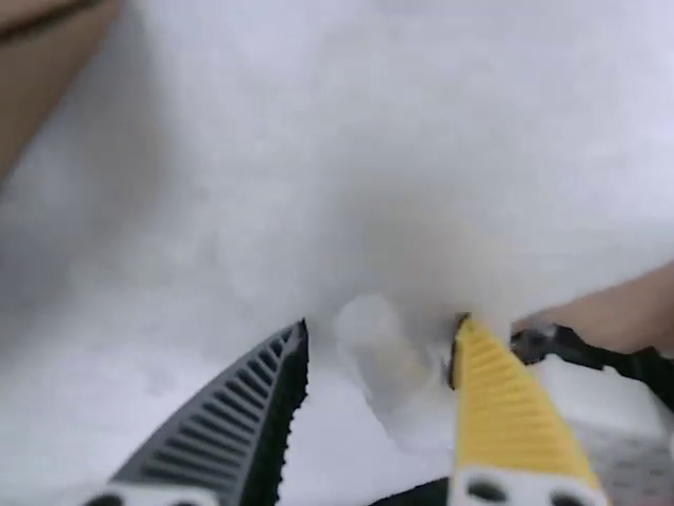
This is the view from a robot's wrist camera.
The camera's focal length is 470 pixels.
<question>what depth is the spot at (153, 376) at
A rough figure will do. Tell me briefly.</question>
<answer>Depth: 16 centimetres.</answer>
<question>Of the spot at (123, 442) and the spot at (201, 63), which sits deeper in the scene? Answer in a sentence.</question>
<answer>The spot at (123, 442) is deeper.</answer>
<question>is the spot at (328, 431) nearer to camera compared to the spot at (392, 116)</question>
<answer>no</answer>
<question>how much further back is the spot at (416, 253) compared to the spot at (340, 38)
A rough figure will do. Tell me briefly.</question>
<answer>by 3 centimetres</answer>
